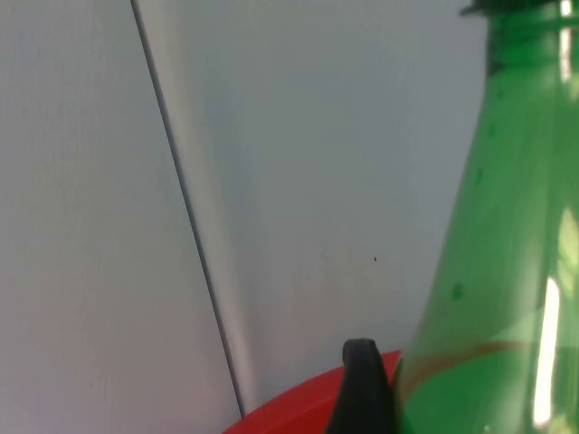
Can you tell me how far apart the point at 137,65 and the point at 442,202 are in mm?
224

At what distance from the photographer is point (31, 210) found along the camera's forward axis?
0.748ft

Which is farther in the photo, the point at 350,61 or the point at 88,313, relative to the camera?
the point at 350,61

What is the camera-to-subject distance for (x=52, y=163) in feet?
0.75

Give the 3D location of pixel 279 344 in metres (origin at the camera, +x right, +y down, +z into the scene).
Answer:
(-0.008, 0.070, 0.328)

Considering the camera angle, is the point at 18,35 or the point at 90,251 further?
the point at 90,251

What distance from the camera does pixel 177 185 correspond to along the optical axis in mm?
265

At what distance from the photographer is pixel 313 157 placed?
0.31 m

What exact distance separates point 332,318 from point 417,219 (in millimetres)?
88

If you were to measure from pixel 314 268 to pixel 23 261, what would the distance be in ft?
0.52

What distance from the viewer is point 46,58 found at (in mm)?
217

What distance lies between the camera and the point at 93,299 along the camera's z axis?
0.26 meters

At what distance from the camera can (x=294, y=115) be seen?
293 millimetres

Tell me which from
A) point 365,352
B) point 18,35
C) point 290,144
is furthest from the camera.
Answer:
point 290,144

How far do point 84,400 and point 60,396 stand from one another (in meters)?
0.01

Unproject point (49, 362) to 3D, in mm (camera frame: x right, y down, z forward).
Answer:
(-109, 60, 250)

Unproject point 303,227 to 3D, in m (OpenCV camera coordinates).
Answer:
(0.006, 0.000, 0.316)

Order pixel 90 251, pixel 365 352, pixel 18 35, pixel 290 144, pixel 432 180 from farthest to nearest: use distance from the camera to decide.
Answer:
pixel 432 180
pixel 290 144
pixel 90 251
pixel 18 35
pixel 365 352

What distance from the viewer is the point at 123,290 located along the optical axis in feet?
0.86

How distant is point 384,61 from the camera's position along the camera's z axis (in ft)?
1.04

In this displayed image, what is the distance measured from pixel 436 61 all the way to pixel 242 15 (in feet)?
0.45

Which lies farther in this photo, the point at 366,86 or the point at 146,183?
the point at 366,86

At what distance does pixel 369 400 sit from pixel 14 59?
192 millimetres
